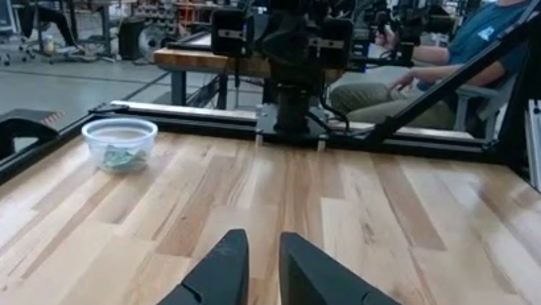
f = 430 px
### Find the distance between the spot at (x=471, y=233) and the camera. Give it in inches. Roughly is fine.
20 in

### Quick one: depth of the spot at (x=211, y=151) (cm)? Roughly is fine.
67 cm

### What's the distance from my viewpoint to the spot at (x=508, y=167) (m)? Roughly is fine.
0.71 m

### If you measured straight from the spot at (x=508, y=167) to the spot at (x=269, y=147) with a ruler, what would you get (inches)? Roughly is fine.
15 in

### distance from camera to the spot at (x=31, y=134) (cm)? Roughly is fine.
63 cm

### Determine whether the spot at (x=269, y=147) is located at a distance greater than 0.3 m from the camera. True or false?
True

